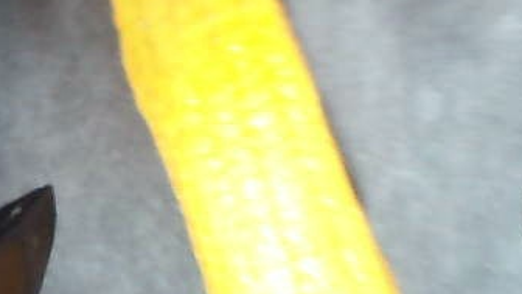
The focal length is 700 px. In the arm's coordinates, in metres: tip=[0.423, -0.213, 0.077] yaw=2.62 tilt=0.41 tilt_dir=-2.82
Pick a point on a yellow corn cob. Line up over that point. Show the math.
Yellow corn cob: at (302, 288)
Where the gripper would land: (265, 181)
Error right in the picture: about 0.008 m
Error up in the picture: about -0.024 m
Picture right, in the arm's axes = (cos(yaw), sin(yaw)) = (cos(2.62), sin(2.62)) = (-0.867, 0.498)
Picture up, in the arm's axes = (-sin(yaw), cos(yaw)) = (-0.498, -0.867)
Move = error right * picture right + error up * picture up = 0.008 * (-0.867, 0.498) + (-0.024) * (-0.498, -0.867) = (0.005, 0.025) m
Target = tip + move = (0.423, -0.213) + (0.005, 0.025) = (0.428, -0.188) m
Length of the move = sqrt(0.005^2 + 0.025^2) = 0.025 m
Lined up to begin with (within 0.02 m)? 0.025 >= 0.02, so no
